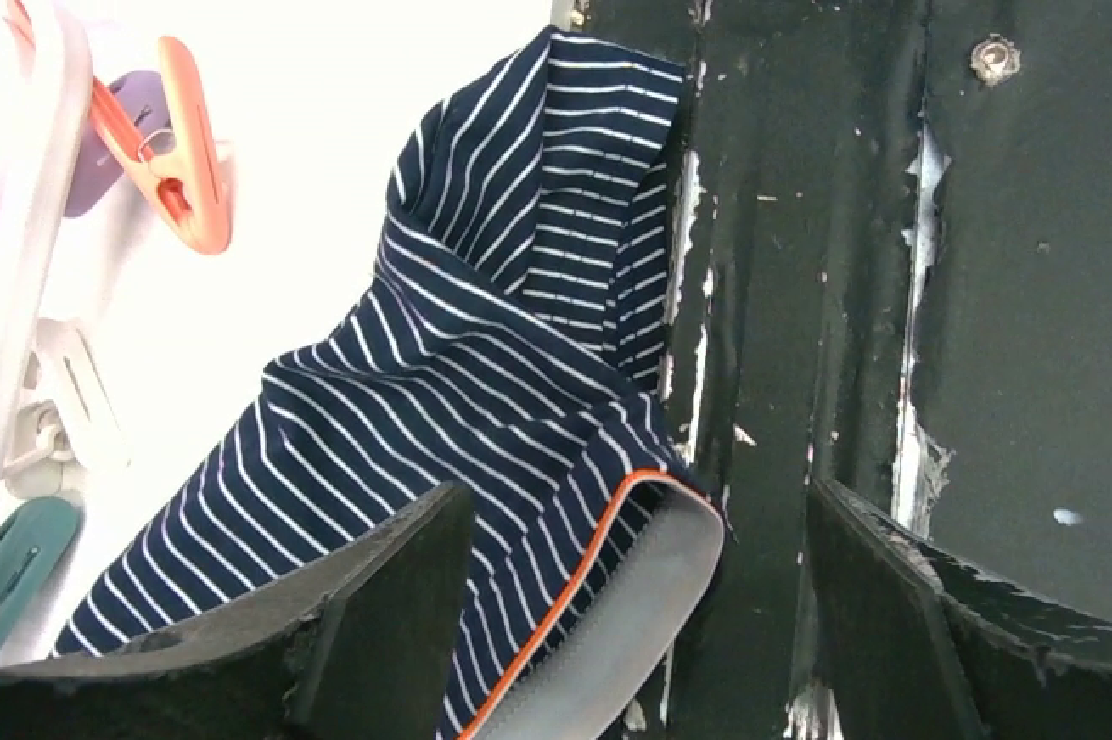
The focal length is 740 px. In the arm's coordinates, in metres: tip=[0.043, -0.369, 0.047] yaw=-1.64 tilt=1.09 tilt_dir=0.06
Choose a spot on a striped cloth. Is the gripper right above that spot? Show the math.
Striped cloth: at (479, 379)
Going straight down, the gripper lands at: (639, 497)
Offset right in the image ~ -0.044 m
Offset up in the image ~ 0.031 m
Image right, in the arm's axes = (cos(yaw), sin(yaw)) = (cos(-1.64), sin(-1.64)) = (-0.069, -0.998)
Image up, in the arm's axes = (-sin(yaw), cos(yaw)) = (0.998, -0.069)
Move = offset right * image right + offset up * image up = -0.044 * (-0.069, -0.998) + 0.031 * (0.998, -0.069) = (0.034, 0.042) m
Goal = tip + move = (0.043, -0.369) + (0.034, 0.042) = (0.077, -0.327) m
Distance to move = sqrt(0.034**2 + 0.042**2) = 0.054 m
Lined up (within 0.02 m)? 0.054 >= 0.02, so no
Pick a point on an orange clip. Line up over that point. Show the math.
Orange clip: at (174, 175)
Going straight down, the gripper lands at: (639, 497)
Offset right in the image ~ -0.141 m
Offset up in the image ~ 0.095 m
Image right, in the arm's axes = (cos(yaw), sin(yaw)) = (cos(-1.64), sin(-1.64)) = (-0.069, -0.998)
Image up, in the arm's axes = (-sin(yaw), cos(yaw)) = (0.998, -0.069)
Move = offset right * image right + offset up * image up = -0.141 * (-0.069, -0.998) + 0.095 * (0.998, -0.069) = (0.105, 0.134) m
Goal = tip + move = (0.043, -0.369) + (0.105, 0.134) = (0.148, -0.235) m
Distance to move = sqrt(0.105**2 + 0.134**2) = 0.170 m
Lined up before moving (within 0.02 m)? 0.170 >= 0.02, so no
